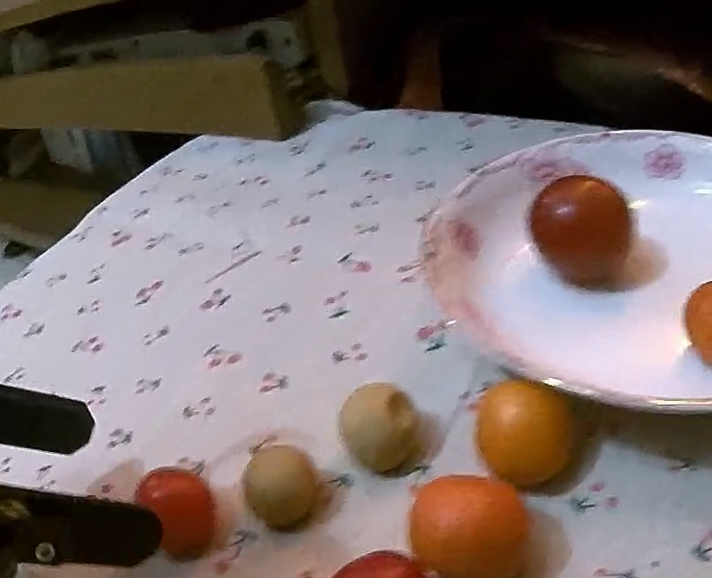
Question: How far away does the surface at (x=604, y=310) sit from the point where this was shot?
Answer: 268 millimeters.

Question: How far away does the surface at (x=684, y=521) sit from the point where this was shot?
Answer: 192 millimeters.

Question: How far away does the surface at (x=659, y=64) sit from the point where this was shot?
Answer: 390 millimeters.

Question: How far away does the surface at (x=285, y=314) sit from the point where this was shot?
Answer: 319 millimeters.

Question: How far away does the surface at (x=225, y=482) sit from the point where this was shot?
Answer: 250 millimeters.

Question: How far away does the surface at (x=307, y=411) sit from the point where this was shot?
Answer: 270 millimeters.

